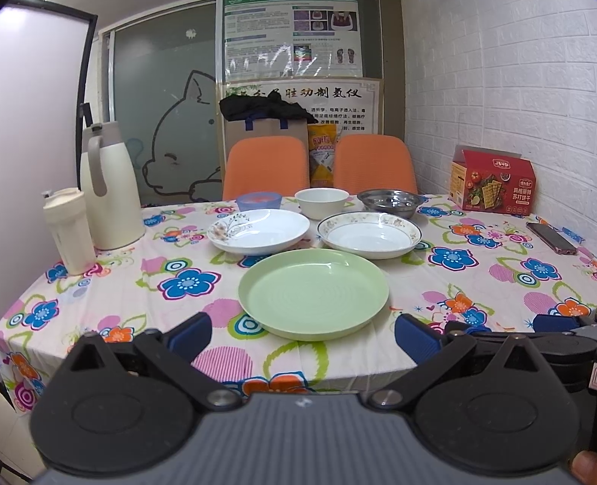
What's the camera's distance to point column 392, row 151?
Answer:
Estimated at 116.9 centimeters.
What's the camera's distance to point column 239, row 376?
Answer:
Estimated at 23.6 centimeters.
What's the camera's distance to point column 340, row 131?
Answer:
Estimated at 156.9 centimeters.
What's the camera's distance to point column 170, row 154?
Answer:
Estimated at 163.1 centimeters.
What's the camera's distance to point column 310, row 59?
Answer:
Estimated at 138.5 centimeters.
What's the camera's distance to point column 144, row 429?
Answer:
Estimated at 4.3 centimeters.
